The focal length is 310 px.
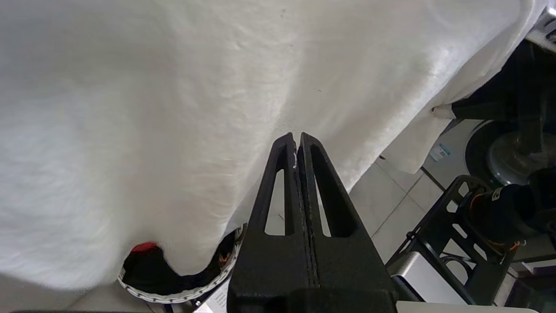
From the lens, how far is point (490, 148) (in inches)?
49.86

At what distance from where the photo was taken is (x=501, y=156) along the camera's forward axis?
1.284 meters

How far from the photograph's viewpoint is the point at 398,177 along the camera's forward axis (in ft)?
4.876

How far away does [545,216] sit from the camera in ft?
1.399

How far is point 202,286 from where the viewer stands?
83.5cm

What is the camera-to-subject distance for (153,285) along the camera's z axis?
798mm

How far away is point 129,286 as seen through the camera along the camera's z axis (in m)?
0.773
